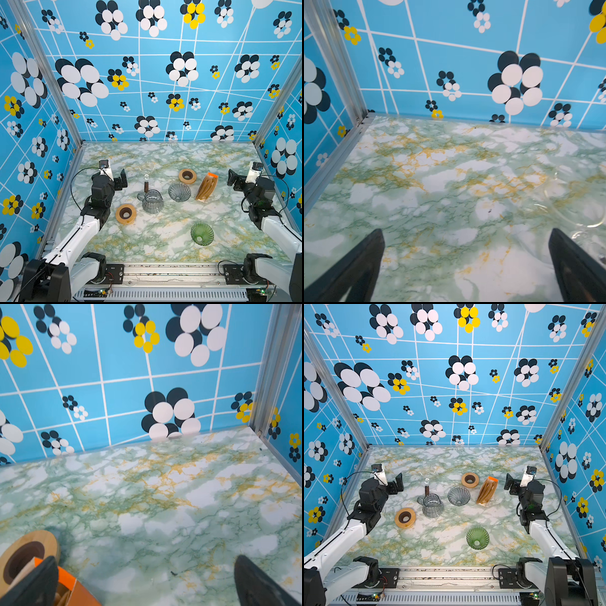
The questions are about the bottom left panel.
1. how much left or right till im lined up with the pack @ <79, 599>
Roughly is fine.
61mm to the left
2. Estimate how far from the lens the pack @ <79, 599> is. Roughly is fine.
about 167mm
